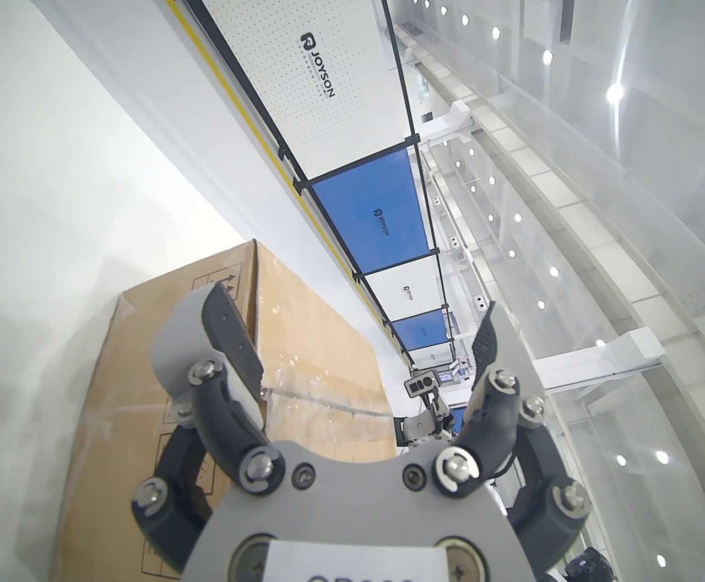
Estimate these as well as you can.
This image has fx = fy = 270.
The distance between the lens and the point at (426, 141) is 8.59 m.
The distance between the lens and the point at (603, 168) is 5.34 m.
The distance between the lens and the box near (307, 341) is 0.24 m.
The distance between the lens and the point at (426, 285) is 3.92 m.
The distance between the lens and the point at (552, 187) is 6.63 m.
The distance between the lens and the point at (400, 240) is 3.18 m.
